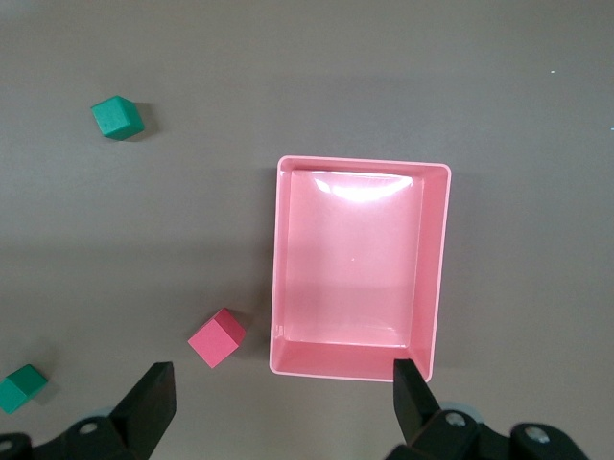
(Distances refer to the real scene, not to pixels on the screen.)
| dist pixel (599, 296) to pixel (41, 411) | 101.5 cm |
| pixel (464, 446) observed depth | 9.4 cm |
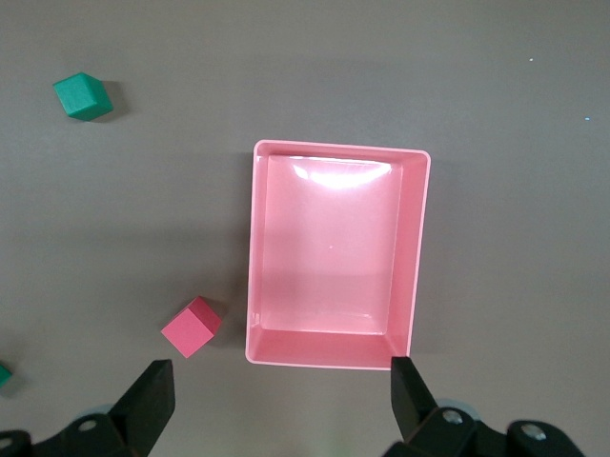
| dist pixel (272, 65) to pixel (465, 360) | 59.8 cm |
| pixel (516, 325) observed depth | 64.1 cm |
